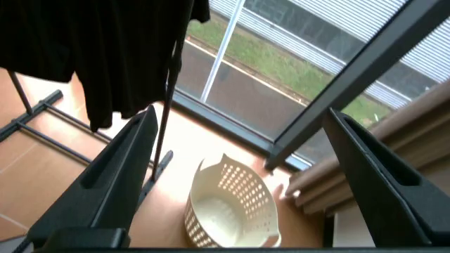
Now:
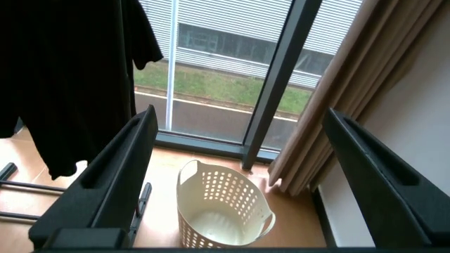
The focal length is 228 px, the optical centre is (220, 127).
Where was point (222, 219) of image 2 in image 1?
[228, 211]
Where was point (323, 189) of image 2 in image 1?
[339, 219]
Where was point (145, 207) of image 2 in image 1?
[161, 173]
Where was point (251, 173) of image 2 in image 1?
[272, 174]
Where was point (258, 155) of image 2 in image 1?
[286, 160]
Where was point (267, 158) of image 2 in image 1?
[295, 166]
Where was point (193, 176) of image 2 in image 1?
[215, 165]
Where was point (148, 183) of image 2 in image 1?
[170, 151]
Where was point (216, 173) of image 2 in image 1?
[237, 169]
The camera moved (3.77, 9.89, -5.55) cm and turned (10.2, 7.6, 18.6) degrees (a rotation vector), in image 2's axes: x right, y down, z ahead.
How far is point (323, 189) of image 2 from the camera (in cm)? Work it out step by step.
Same point in image 1: (339, 219)
Lens distortion: small
Corrected for the turn = (339, 219) rotated by (-10.2, -7.6, -18.6) degrees = (339, 221)
Disparity in y = 221 - 189 = 32 px
Pixels from centre = 221 - 127 = 94 px
Depth = (focal length · move down - pixels from centre · move ahead) / disparity = (228 · 9.89 - 94 · (-5.55)) / 32 = (2254.92 - (-521.7)) / 32 = 2776.62 / 32 = 86.8 cm
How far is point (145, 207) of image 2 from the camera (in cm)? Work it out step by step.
Same point in image 1: (161, 173)
Lens distortion: small
Corrected for the turn = (161, 173) rotated by (-10.2, -7.6, -18.6) degrees = (150, 243)
Disparity in y = 243 - 207 = 36 px
Pixels from centre = 243 - 127 = 116 px
Depth = (focal length · move down - pixels from centre · move ahead) / disparity = (228 · 9.89 - 116 · (-5.55)) / 36 = (2254.92 - (-643.8)) / 36 = 2898.72 / 36 = 80.5 cm
